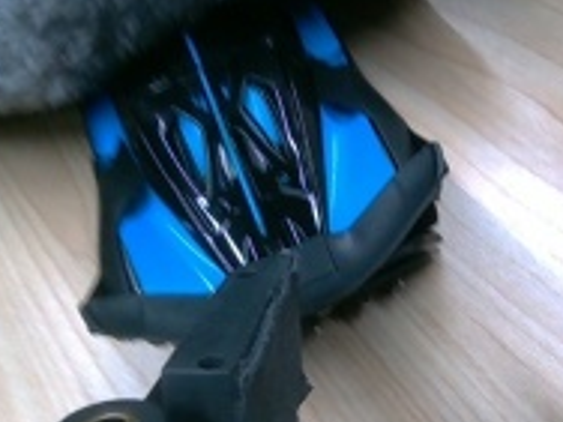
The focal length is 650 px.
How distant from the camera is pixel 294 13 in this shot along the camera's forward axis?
166mm

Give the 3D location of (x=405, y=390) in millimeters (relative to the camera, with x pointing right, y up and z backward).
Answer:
(25, -36, -125)

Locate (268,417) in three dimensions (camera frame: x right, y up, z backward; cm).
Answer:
(-0.1, -2.4, -7.5)

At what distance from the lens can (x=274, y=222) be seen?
0.394 feet

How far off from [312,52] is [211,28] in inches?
1.09

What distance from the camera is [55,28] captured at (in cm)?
15.9

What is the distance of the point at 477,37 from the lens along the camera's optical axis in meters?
0.175

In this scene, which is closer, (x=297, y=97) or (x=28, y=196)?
(x=297, y=97)

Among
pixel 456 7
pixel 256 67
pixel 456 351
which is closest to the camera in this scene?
pixel 456 351

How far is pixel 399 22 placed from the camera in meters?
0.188

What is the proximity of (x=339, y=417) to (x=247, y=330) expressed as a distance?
0.198 ft

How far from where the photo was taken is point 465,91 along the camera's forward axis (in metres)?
0.165

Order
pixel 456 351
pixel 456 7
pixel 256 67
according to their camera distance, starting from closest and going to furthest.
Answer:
1. pixel 456 351
2. pixel 256 67
3. pixel 456 7

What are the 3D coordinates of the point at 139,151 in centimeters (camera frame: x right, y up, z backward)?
(-3.0, 1.3, -15.1)

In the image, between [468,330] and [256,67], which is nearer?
[468,330]

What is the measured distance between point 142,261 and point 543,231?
3.25 inches

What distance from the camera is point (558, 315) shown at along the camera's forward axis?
123 mm

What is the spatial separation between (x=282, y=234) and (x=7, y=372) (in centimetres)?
8.2

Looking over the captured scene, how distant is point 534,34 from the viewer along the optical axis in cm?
16.9

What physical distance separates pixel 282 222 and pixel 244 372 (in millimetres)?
54

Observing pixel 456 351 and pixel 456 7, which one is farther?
pixel 456 7

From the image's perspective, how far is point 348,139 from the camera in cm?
13.4

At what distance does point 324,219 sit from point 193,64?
61 millimetres
